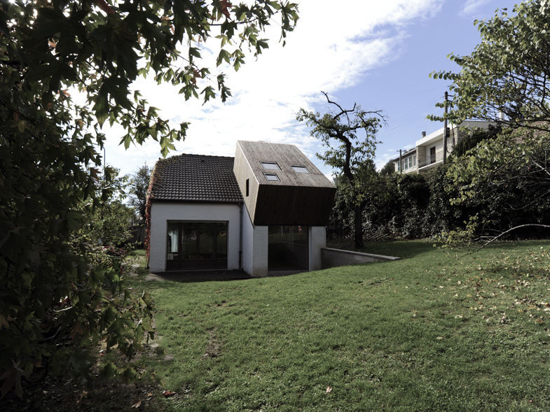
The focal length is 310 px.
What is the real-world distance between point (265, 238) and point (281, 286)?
5.53 m

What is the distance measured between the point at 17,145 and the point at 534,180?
1415 centimetres

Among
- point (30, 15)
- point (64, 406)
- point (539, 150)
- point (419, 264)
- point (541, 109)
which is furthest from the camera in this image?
point (419, 264)

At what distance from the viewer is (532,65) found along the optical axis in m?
5.87

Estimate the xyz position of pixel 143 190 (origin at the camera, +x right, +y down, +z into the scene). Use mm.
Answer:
(-15787, -1839, 37469)

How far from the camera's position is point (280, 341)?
217 inches

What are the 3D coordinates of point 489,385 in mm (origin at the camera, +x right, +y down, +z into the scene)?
(2577, 2156, 3729)

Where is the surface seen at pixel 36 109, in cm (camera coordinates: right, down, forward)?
(-178, -72, 234)

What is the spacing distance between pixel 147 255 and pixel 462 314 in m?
15.3

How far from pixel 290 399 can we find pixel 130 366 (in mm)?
2180

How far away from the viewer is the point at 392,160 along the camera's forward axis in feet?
171

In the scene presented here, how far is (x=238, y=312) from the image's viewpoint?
756 cm

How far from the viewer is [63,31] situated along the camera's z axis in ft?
4.87

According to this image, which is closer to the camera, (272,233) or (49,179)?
(49,179)

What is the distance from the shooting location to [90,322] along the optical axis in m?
2.07

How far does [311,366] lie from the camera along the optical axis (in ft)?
14.7

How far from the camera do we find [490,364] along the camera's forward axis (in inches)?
162

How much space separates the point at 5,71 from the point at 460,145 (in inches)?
1054

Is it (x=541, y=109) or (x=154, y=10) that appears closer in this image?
(x=154, y=10)

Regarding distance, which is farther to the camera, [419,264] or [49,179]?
[419,264]

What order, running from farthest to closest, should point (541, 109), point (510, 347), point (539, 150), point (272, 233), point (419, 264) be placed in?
1. point (272, 233)
2. point (419, 264)
3. point (539, 150)
4. point (541, 109)
5. point (510, 347)

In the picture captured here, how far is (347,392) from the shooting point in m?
3.84

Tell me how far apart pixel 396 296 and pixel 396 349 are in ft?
8.88
